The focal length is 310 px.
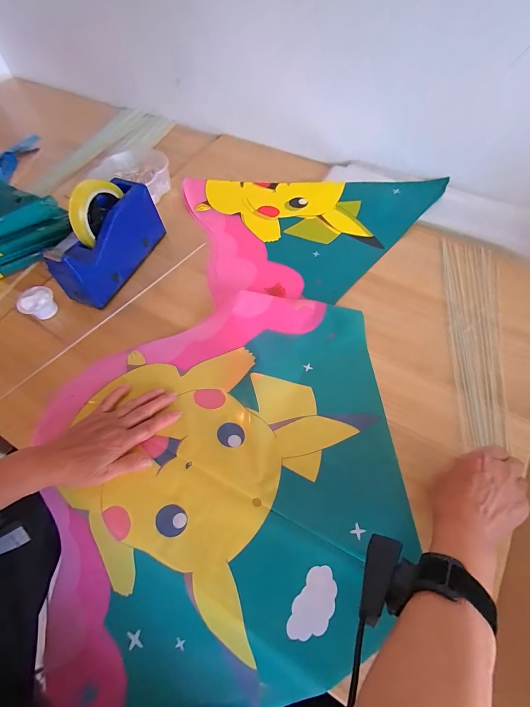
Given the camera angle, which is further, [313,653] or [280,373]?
[280,373]

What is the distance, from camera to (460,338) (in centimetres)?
46.1

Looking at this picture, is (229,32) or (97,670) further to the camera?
(229,32)

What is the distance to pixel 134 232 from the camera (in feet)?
1.806

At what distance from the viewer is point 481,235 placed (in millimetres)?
575

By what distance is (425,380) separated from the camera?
0.432 m

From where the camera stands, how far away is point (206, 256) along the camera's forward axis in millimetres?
591

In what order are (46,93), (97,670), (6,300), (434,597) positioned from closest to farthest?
(434,597), (97,670), (6,300), (46,93)

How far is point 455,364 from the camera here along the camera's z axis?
440 mm

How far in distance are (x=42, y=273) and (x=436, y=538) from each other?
0.719m

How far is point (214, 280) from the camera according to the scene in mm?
551

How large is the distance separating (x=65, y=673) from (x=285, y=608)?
299mm

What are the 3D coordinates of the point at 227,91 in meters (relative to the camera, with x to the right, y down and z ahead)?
(-0.119, -0.834, 1.089)

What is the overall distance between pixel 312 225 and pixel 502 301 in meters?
0.347

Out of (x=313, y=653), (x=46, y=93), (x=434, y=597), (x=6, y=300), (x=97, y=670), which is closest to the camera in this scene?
(x=434, y=597)

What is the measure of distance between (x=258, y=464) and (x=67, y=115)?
3.810 feet

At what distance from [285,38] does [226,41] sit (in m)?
0.167

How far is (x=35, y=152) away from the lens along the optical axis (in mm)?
844

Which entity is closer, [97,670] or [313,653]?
[313,653]

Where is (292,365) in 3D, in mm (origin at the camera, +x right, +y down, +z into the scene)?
(40, 21, 448)

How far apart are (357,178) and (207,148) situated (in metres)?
0.361

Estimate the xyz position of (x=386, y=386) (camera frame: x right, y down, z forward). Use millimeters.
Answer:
(171, 49, 427)

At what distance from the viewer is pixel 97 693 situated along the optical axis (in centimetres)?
34.2
